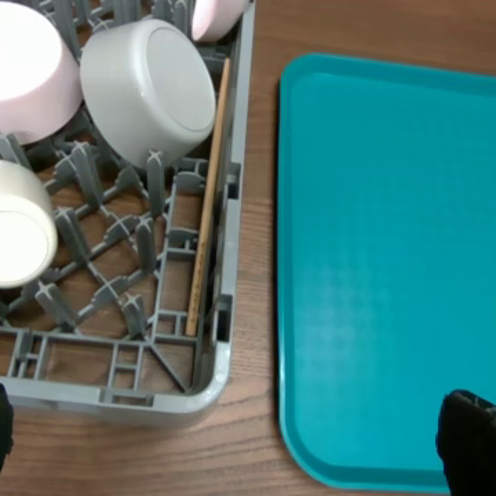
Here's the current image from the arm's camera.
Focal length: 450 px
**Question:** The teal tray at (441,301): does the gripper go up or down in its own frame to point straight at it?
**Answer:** down

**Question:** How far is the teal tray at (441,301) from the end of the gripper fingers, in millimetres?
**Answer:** 356 mm

